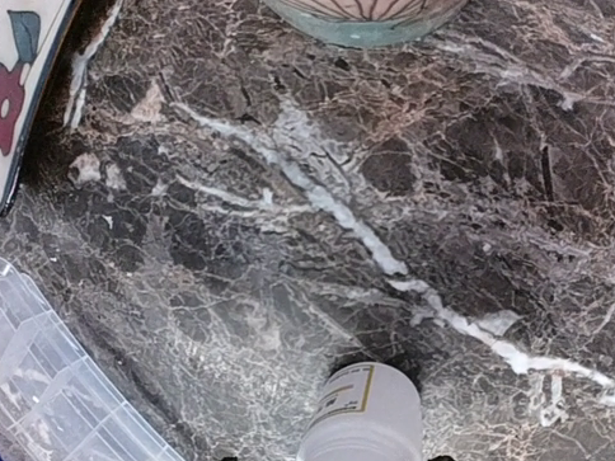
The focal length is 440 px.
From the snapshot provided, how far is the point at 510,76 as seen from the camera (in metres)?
0.117

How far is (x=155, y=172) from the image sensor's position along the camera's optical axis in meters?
0.144

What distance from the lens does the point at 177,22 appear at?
13.6cm

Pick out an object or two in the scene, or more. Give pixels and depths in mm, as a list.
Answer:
- white pill bottle (357,460): 85 mm

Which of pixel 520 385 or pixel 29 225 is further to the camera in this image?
pixel 29 225

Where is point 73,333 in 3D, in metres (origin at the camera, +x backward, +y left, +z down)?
(-0.161, 0.099, 0.041)

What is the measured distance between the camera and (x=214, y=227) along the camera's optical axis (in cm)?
14.2

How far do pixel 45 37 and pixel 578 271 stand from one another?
200 mm

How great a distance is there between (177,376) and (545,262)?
13.5 cm

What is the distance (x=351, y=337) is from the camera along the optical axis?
137mm

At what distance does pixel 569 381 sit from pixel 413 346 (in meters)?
0.058

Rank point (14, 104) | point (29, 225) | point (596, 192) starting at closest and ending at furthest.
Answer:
point (596, 192) < point (14, 104) < point (29, 225)

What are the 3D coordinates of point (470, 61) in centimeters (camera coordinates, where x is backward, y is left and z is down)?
(-11.9, -4.9, -5.2)

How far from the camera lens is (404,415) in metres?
0.107

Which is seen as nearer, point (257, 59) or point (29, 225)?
point (257, 59)

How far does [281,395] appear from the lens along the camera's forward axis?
14.5 cm

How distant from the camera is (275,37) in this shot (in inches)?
5.13
